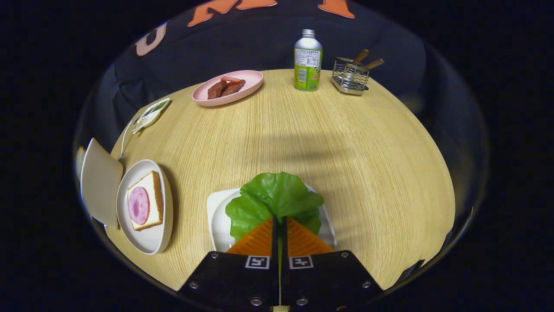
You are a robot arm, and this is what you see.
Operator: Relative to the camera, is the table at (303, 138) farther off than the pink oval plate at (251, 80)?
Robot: no
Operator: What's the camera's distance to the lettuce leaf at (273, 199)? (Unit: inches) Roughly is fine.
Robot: 6 inches
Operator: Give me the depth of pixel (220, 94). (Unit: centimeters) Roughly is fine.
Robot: 29 centimeters
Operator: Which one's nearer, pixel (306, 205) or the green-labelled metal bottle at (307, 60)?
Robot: pixel (306, 205)
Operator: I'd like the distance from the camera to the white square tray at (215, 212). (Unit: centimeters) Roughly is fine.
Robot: 15 centimeters
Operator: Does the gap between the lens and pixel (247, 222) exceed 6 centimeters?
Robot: yes
